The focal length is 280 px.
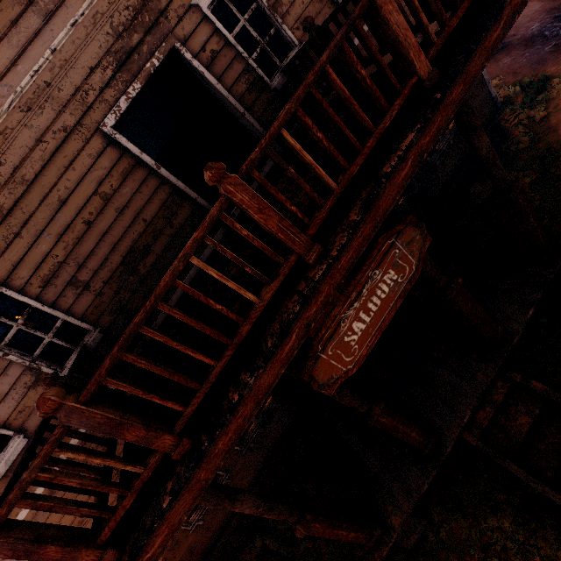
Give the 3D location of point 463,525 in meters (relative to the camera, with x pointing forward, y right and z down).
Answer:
(4.30, 2.80, 3.76)

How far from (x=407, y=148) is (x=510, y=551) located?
5.56 meters

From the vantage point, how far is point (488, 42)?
8.22 feet

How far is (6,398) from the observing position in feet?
14.2

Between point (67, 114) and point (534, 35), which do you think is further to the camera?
point (534, 35)

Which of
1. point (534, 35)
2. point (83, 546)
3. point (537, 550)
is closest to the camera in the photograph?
point (83, 546)

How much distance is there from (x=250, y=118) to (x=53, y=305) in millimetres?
4384

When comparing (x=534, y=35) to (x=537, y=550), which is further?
(x=534, y=35)

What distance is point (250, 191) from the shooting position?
204cm

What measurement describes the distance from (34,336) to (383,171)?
13776 mm

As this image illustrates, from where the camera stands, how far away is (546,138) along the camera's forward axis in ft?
23.0

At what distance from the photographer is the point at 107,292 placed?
15.1 feet

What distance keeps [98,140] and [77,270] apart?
1.98m

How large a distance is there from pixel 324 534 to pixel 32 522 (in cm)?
339

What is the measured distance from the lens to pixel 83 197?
13.8 feet

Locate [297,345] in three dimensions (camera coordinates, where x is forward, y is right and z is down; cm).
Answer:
(234, 14, 55)

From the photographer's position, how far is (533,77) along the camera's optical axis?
27.1 feet

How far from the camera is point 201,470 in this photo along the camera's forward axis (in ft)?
7.29

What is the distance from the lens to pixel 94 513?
2107 millimetres

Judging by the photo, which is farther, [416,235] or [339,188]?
[416,235]

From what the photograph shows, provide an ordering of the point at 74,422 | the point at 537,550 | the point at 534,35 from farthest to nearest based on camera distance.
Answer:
the point at 534,35 → the point at 537,550 → the point at 74,422

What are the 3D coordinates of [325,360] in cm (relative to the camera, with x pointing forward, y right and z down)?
(251, 40, 72)

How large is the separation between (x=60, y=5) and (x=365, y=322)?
18.2 ft
